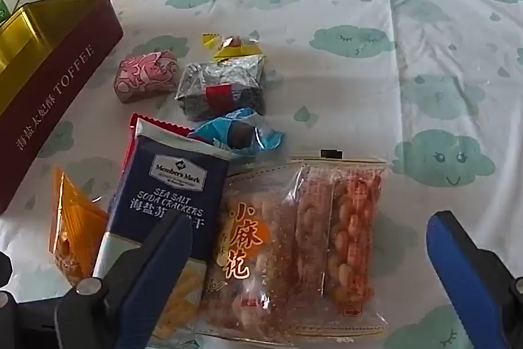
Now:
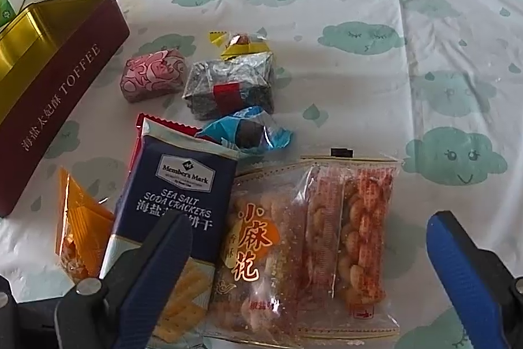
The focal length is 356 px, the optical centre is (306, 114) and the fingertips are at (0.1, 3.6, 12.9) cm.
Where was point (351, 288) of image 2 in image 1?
[340, 286]
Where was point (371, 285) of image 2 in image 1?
[359, 283]
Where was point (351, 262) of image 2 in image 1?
[340, 260]
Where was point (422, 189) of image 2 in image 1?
[411, 190]
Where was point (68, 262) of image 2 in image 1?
[63, 259]
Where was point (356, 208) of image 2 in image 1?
[345, 208]
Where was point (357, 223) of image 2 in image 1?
[346, 223]
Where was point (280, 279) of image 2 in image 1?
[271, 277]
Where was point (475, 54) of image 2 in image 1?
[464, 58]
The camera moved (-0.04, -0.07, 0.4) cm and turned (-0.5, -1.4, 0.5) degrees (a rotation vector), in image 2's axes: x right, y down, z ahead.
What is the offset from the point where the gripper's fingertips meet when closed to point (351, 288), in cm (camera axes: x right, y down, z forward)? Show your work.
Same point in image 1: (340, 286)
Lens distortion: too large to triangulate
Depth ≈ 14.7 cm
Right of the camera ≈ 2.1 cm
Down from the camera ≈ 7.9 cm
From the fingertips = (right, down, depth) - fingertips = (2.1, 7.9, 14.7) - (0.1, 3.6, 12.9) = (2.0, 4.3, 1.8) cm
Between the fingers? no
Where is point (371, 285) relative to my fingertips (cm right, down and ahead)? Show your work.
Same point in image 1: (359, 283)
Lens distortion: too large to triangulate
Depth ≈ 14.6 cm
Right of the camera ≈ 3.0 cm
Down from the camera ≈ 7.7 cm
From the fingertips = (right, down, depth) - fingertips = (3.0, 7.7, 14.6) - (0.1, 3.6, 12.9) = (2.9, 4.1, 1.7) cm
Between the fingers? no
